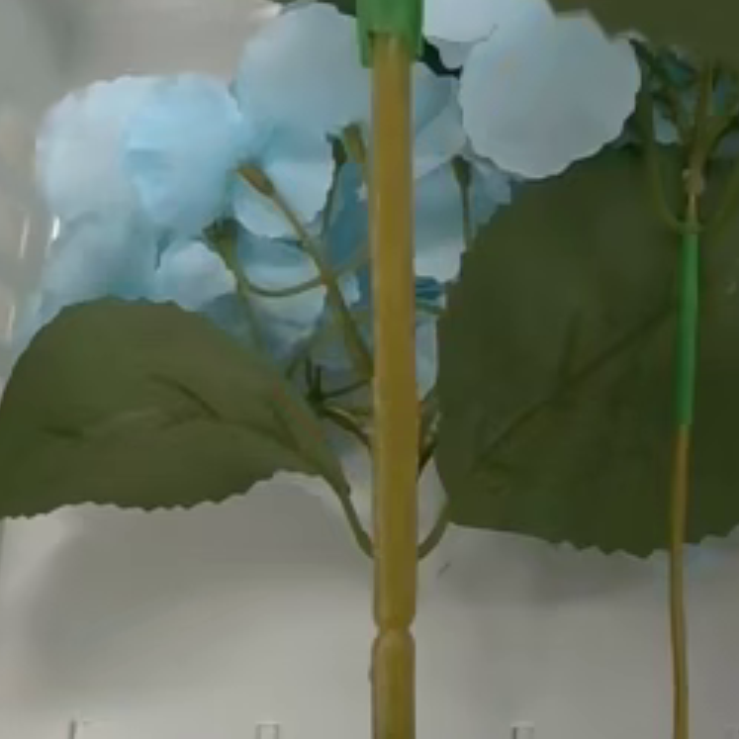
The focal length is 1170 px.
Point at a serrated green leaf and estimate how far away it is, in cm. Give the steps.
Pixel: (102, 402)
Edge pixels: (100, 300), (142, 509)
Size in the image = √((142 − 100)² + (509 − 300)²) = 213 px
Actual size ≈ 4.5 cm
Depth = focal length × actual size ÷ size in the image = 1170 × 4.5 ÷ 213 = 24.7 cm
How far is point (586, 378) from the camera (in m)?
0.253
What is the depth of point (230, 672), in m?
0.281
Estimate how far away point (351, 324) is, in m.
0.262
